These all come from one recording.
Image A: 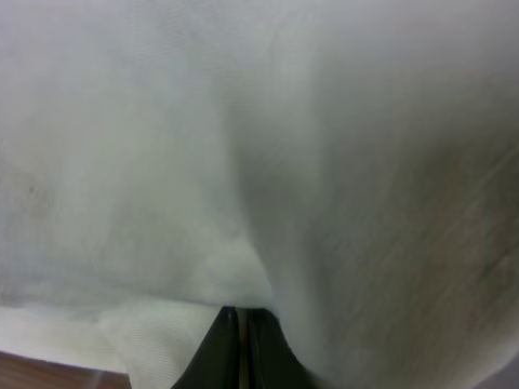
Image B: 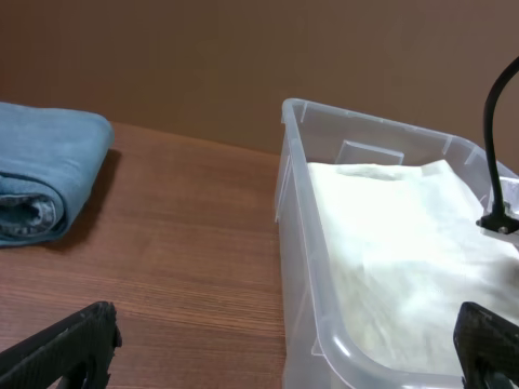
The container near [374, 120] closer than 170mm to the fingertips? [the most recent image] No.
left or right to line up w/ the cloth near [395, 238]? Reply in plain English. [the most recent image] Pretty sure it's right.
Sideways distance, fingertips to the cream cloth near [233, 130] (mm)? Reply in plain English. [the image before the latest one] Probably 6mm to the left.
